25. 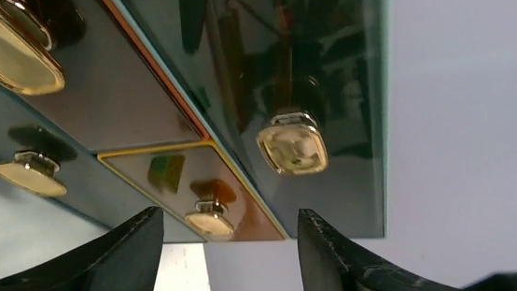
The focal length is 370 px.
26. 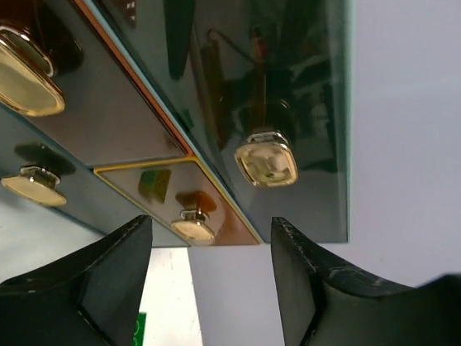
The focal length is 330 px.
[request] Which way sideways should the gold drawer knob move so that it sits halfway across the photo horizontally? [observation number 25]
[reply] right
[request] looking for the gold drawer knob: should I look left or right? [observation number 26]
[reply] left
